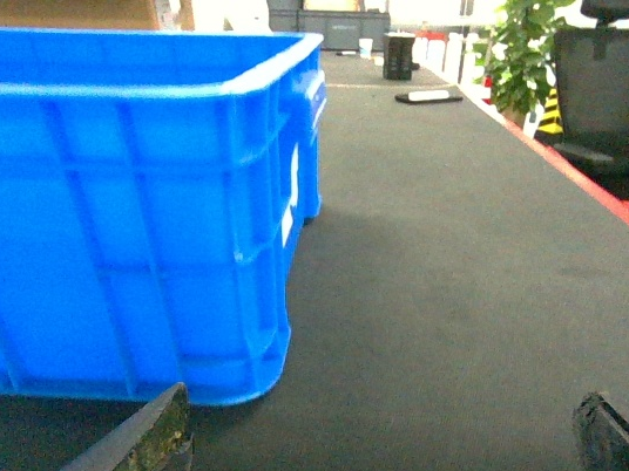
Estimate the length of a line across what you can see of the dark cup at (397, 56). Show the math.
Actual size ≈ 8.8 cm
Edges: (384, 56), (412, 57)
Apparent size = √((412 − 384)² + (57 − 56)²) = 28 px
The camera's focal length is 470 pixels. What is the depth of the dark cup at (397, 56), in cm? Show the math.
Distance = focal length × actual size / apparent size = 470 × 8.8 / 28 = 147.7 cm
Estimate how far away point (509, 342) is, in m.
0.328
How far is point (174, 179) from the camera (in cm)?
19.8
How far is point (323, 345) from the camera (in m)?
0.320
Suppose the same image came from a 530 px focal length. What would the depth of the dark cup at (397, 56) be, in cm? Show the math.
Distance = focal length × actual size / apparent size = 530 × 8.8 / 28 = 166.6 cm
